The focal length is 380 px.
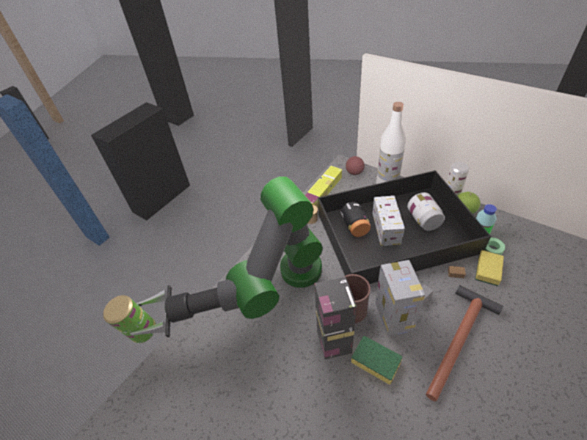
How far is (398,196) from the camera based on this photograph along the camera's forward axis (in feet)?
4.165

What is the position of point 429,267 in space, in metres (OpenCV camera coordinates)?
(0.379, 0.132, 1.067)

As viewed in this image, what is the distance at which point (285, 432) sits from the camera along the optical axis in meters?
0.811

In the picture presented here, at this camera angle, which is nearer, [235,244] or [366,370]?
[366,370]

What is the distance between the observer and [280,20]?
2.377 meters

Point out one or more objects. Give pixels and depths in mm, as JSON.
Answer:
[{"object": "can", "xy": [458, 177], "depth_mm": 1153}, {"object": "ball", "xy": [355, 166], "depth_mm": 1317}, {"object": "box", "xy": [324, 185], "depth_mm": 1281}]

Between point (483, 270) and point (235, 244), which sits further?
point (235, 244)

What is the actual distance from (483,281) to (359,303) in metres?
0.375

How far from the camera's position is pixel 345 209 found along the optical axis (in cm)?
116.8

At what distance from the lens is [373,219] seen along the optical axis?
3.962ft

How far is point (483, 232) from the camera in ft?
3.471

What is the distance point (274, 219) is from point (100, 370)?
1.584 m

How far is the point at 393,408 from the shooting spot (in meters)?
0.827

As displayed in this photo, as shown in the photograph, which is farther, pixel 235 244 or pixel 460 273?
pixel 235 244

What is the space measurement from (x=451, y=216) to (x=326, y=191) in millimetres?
401

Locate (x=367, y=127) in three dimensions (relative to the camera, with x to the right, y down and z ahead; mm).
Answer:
(296, -365, 1519)

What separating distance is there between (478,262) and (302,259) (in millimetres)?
492

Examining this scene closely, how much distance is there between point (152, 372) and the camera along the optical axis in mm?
920
